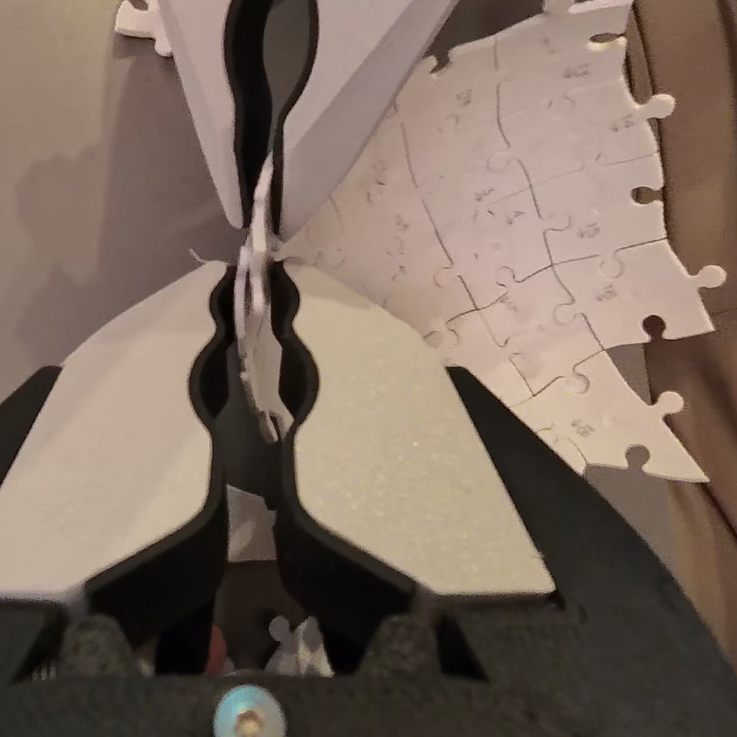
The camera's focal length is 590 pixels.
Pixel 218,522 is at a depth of 7.2 cm.
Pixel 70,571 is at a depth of 6.1 cm.
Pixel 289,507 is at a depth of 7.3 cm.
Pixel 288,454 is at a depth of 8.0 cm.
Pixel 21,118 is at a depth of 13.8 cm.
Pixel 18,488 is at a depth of 6.8 cm.
